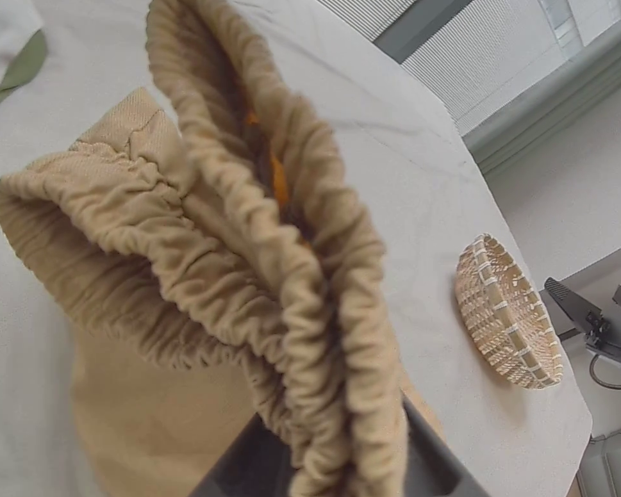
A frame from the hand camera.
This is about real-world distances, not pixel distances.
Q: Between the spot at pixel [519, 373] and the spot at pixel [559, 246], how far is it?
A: Approximately 61.4 in.
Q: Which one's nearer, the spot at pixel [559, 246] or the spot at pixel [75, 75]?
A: The nearer one is the spot at pixel [75, 75].
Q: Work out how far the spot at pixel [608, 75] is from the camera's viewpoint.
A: 46.0 in, roughly.
